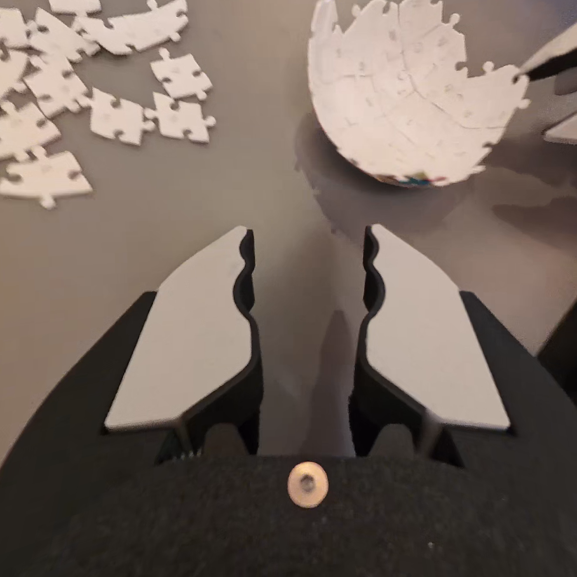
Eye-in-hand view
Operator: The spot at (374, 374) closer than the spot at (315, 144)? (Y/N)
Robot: Y
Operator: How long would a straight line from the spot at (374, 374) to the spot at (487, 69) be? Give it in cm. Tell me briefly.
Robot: About 21.9 cm apart.
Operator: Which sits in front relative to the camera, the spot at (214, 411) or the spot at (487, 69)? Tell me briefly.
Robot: That would be the spot at (214, 411).
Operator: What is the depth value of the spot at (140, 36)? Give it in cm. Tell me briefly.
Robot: Somewhere near 20.1 cm.
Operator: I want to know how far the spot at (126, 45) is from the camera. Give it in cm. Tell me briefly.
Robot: Looks like 19.9 cm.
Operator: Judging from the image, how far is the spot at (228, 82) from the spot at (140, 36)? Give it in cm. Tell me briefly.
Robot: approx 5.9 cm
